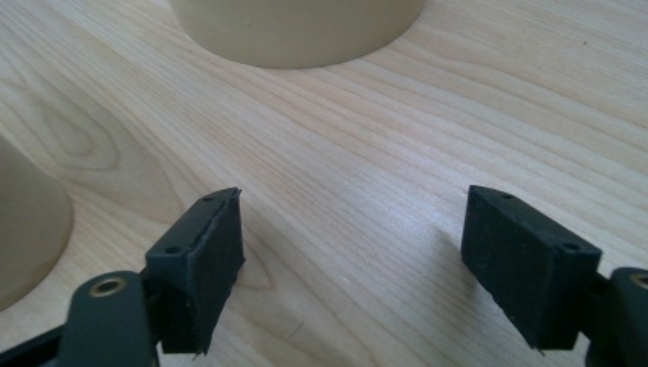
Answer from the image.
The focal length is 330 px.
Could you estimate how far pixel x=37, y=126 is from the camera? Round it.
5 inches.
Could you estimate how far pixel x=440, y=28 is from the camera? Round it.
6 inches.
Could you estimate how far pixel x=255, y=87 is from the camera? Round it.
6 inches.
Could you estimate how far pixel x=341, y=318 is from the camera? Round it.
4 inches.
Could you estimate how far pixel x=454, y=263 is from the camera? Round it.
4 inches.
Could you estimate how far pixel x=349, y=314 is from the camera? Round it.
4 inches.
